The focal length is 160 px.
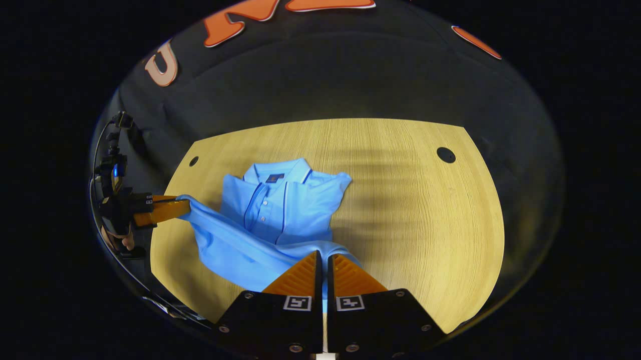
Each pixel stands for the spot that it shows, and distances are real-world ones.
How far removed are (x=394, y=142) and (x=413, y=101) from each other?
131 millimetres

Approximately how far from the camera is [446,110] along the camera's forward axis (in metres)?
0.27

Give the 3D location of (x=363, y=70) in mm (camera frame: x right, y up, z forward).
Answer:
(84, 258, 234)

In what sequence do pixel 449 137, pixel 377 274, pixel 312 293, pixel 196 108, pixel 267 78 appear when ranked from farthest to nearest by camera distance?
pixel 196 108
pixel 449 137
pixel 267 78
pixel 377 274
pixel 312 293

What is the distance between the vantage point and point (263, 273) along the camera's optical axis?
0.21 metres

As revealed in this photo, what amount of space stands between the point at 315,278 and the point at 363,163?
273 mm

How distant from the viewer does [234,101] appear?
0.35 m

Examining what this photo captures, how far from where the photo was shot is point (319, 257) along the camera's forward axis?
12.7cm

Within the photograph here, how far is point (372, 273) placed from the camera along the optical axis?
0.669ft

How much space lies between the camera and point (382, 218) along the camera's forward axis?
25.1 centimetres

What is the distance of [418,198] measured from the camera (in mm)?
256

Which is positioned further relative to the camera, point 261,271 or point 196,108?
point 196,108

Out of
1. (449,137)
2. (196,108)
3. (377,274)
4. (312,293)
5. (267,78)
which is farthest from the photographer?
(196,108)

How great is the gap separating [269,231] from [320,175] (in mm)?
160

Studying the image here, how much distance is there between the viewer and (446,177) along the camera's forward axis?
26.2 centimetres

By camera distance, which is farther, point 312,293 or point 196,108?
point 196,108

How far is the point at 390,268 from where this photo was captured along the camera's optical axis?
0.20 m

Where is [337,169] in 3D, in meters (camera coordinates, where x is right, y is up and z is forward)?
(0.034, 0.035, 0.325)

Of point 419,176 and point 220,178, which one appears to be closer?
point 419,176

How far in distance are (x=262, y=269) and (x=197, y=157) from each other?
0.55m

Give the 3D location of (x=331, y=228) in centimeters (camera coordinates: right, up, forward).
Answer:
(1.8, -8.4, 25.9)

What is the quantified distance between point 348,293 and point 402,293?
0.107 feet

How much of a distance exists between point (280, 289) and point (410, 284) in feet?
0.72
